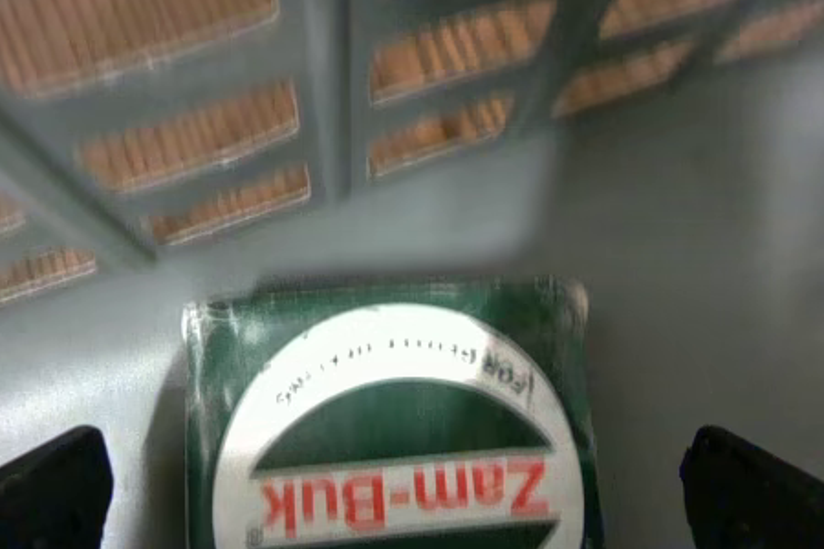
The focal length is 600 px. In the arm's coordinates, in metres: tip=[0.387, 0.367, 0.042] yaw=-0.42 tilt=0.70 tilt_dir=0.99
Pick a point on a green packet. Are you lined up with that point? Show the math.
Green packet: at (390, 443)
Spot straight below the gripper: (387, 463)
Error right in the picture ≈ 0.000 m
Error up in the picture ≈ 0.003 m
Picture right, in the arm's axes = (cos(yaw), sin(yaw)) = (cos(-0.42), sin(-0.42)) = (0.913, -0.408)
Picture up, in the arm's axes = (-sin(yaw), cos(yaw)) = (0.408, 0.913)
Move = error right × picture right + error up × picture up = 0.000 × (0.913, -0.408) + 0.003 × (0.408, 0.913) = (0.001, 0.003) m
New position = tip + move = (0.387, 0.367) + (0.001, 0.003) = (0.388, 0.370) m
Length of the move = √(0.001² + 0.003²) = 0.003 m
Lined up (within 0.02 m)? 0.003 < 0.02, so yes
